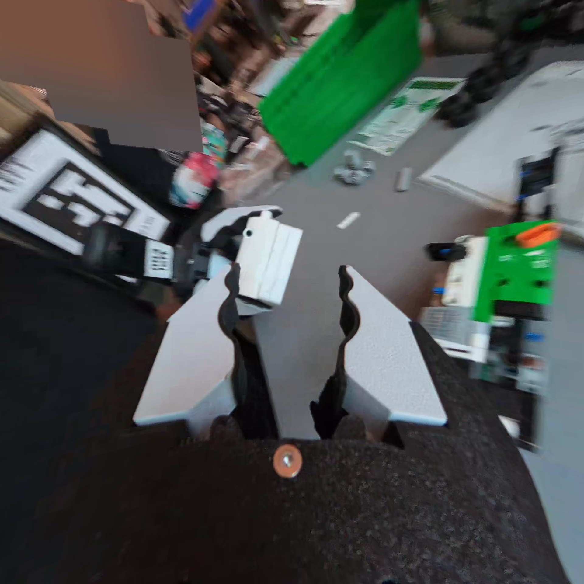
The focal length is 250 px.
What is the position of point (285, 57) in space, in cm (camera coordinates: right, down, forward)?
(-2.9, -100.2, 104.9)

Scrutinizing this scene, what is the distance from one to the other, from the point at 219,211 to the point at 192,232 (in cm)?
4.8

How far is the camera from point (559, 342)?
17.9 centimetres

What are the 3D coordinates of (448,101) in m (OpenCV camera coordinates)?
(0.217, -0.263, 0.338)

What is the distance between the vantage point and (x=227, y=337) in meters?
0.08

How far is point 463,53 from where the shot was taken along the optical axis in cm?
37.8

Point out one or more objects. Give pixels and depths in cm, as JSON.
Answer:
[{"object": "booklet", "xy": [398, 120], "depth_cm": 40.5}, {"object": "green-and-white model", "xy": [518, 268], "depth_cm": 14.8}, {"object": "green bin", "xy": [341, 82], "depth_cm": 41.3}]

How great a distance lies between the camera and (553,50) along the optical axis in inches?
11.46

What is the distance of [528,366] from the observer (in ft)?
0.46

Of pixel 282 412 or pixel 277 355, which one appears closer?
pixel 282 412

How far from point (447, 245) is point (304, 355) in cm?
19.9

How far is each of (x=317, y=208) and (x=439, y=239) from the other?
218 mm

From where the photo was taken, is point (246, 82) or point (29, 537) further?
point (246, 82)

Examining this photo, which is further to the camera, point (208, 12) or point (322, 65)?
point (208, 12)

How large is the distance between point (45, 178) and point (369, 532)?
0.70 metres

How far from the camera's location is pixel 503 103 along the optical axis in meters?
0.30

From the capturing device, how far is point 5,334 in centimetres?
22.7

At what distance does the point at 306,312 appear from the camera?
0.34 m
